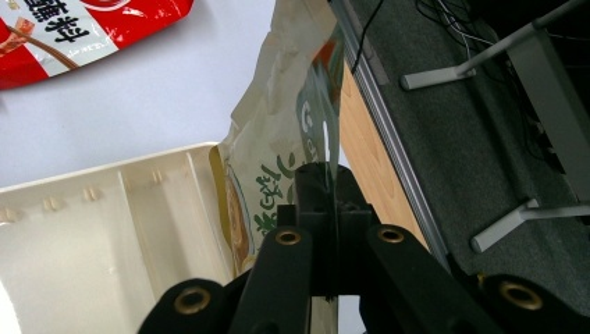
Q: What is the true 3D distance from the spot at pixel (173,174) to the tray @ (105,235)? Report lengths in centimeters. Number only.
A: 7.1
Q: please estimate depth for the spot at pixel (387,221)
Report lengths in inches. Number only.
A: 14.5
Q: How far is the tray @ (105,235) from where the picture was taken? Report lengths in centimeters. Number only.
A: 24.1
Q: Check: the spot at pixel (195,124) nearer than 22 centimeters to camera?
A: Nope.
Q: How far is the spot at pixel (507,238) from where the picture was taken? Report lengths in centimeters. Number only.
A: 143.5
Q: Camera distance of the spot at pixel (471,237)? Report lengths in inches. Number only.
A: 53.2
